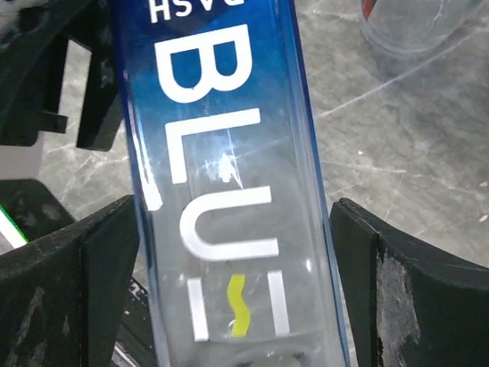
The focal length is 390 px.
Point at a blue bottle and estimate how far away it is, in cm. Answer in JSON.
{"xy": [245, 308], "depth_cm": 11.9}
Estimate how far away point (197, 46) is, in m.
0.12
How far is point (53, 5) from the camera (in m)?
0.12
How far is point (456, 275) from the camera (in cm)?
7.1
